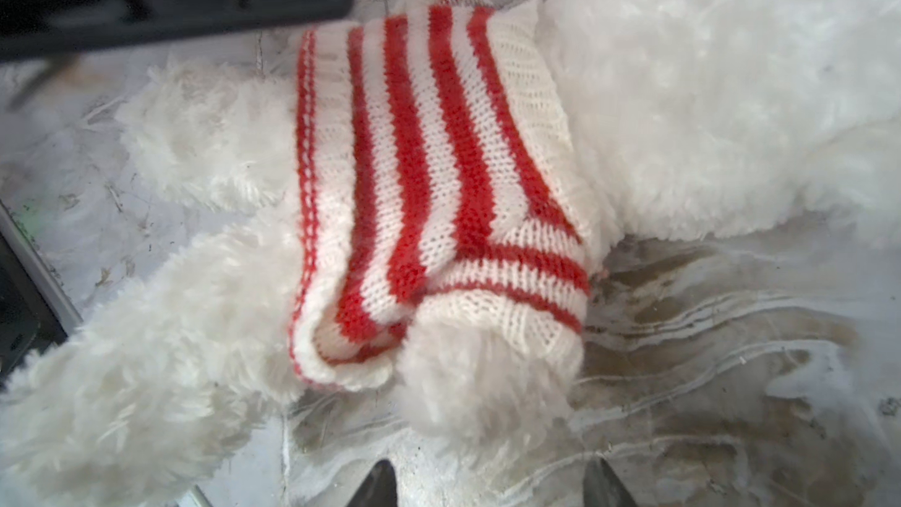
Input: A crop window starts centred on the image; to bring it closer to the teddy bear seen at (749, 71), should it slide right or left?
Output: Right.
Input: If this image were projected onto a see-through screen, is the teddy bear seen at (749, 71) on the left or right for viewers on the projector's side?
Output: Right.
